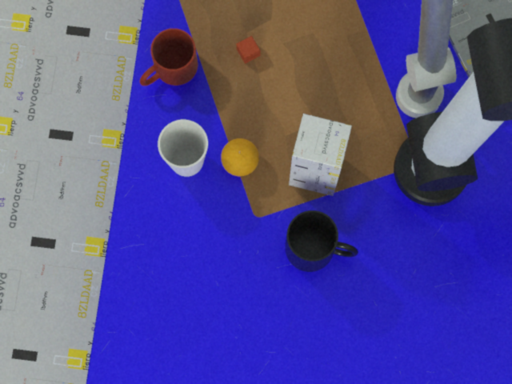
width of the cup seen at 183,146 in scene (meters)	0.08
